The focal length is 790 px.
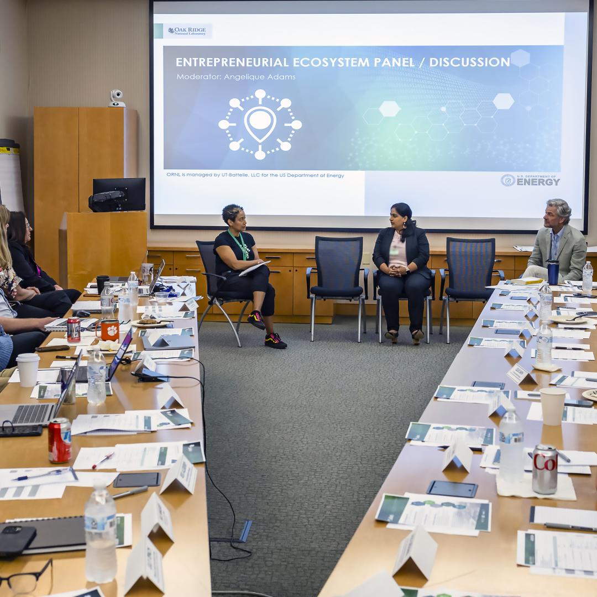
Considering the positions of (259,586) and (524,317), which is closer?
(259,586)

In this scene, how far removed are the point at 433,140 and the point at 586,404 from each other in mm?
5895

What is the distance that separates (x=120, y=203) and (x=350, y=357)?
7.83ft

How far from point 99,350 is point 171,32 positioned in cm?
600

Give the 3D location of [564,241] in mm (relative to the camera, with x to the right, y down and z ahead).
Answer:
(2268, -483, 6695)

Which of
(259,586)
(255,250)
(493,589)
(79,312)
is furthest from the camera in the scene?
(255,250)

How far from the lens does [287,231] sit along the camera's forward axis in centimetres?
852

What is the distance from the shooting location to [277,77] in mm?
8367

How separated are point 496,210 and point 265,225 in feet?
8.09

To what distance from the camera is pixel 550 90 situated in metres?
8.12

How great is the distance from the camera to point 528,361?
3.43 meters

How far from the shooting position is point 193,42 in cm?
840

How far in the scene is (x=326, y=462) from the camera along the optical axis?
13.1 ft

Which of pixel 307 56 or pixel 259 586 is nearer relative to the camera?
pixel 259 586

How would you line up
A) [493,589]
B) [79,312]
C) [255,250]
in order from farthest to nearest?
[255,250]
[79,312]
[493,589]

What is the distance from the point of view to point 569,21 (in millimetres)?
8078

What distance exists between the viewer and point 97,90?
8555 millimetres

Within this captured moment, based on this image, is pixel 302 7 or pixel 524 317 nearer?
pixel 524 317

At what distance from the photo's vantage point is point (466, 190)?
8297 mm

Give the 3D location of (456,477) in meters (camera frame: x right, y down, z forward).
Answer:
(0.41, 0.47, 2.04)

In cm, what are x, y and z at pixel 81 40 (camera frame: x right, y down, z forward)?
(-236, -280, 853)

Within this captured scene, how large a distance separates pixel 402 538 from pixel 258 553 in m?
1.41

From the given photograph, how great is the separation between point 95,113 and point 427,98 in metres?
3.46
